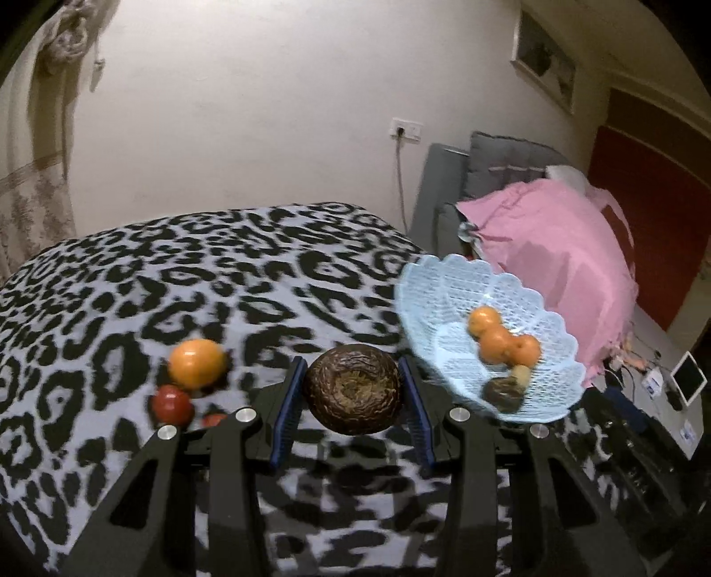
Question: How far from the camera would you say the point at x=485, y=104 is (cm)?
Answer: 118.6 cm

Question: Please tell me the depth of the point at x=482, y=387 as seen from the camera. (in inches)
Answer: 8.9 in

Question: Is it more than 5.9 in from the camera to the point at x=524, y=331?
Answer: Yes

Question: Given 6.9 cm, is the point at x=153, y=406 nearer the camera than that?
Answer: No

